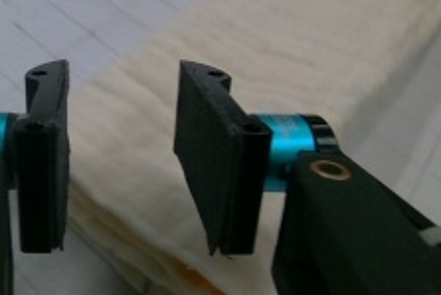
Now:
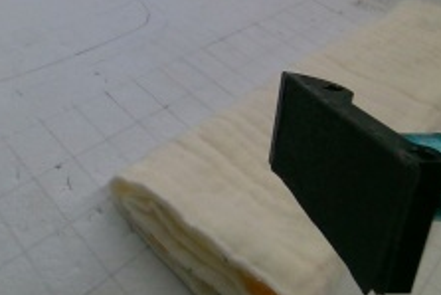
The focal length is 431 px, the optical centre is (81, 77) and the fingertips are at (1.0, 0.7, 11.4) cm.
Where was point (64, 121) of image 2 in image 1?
out of view
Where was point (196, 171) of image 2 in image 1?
[117, 121]
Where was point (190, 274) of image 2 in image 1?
[112, 254]
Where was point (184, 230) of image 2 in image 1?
[98, 206]
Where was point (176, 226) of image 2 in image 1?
[89, 201]
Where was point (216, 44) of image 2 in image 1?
out of view
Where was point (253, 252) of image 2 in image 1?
[184, 231]
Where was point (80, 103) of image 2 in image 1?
out of view
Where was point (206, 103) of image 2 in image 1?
[142, 22]
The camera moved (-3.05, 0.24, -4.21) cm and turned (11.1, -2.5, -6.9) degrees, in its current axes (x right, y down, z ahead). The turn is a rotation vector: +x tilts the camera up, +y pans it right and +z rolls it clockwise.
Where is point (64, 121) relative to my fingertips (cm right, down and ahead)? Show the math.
In image 1: out of view, so can't triangulate
Depth ≈ 20.0 cm
Right of the camera = (x − centre x) × depth ÷ focal length = (64 − 81) × 20.0 ÷ 431 = -0.8 cm
Down from the camera = (y − centre y) × depth ÷ focal length = (121 − 77) × 20.0 ÷ 431 = 2.0 cm
Offset = (right, down, depth) − fingertips = (-0.8, 2.0, 20.0) − (1.0, 0.7, 11.4) = (-1.8, 1.3, 8.6) cm
Is that point where the fingertips would close? no
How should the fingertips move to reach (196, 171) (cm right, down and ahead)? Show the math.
In image 1: (117, 121)
Lens distortion: small
With the camera's turn undone = (117, 121) rotated by (-11.1, 2.5, 6.9) degrees = (127, 214)
Parallax in x = 127 − 196 = -69 px
Pixels from centre = 127 − 81 = 46 px
Depth = (focal length × move right − pixels from centre × move ahead) ÷ parallax = (431 × (-3.05) − 46 × (-4.21)) ÷ (-69) = (-1314.55 − (-193.66)) ÷ (-69) = -1120.89 ÷ (-69) = 16.2 cm
Right of the camera = (x − centre x) × depth ÷ focal length = (196 − 81) × 16.2 ÷ 431 = 4.3 cm
Down from the camera = (y − centre y) × depth ÷ focal length = (171 − 77) × 16.2 ÷ 431 = 3.5 cm
Offset = (right, down, depth) − fingertips = (4.3, 3.5, 16.2) − (1.0, 0.7, 11.4) = (3.3, 2.8, 4.8) cm
Is that point where the fingertips would close? no
